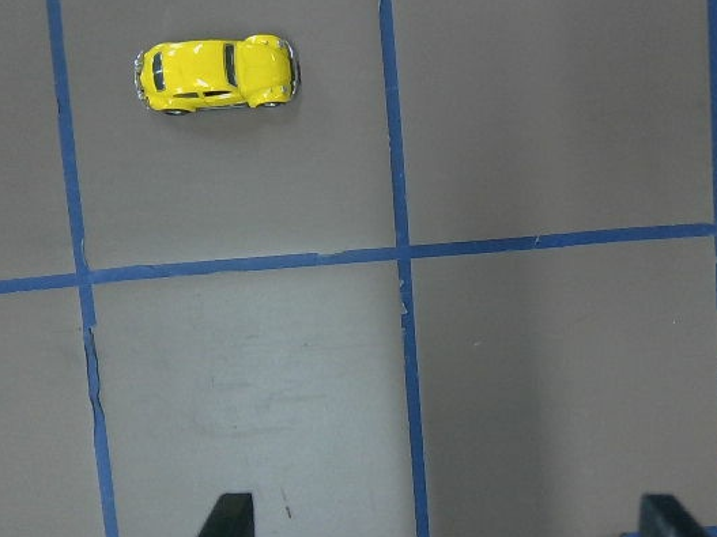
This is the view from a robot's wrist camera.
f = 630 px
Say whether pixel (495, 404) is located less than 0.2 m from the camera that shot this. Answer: no
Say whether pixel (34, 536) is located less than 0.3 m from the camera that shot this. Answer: no
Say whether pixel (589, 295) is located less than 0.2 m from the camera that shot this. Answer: no
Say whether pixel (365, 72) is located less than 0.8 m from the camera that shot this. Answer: yes
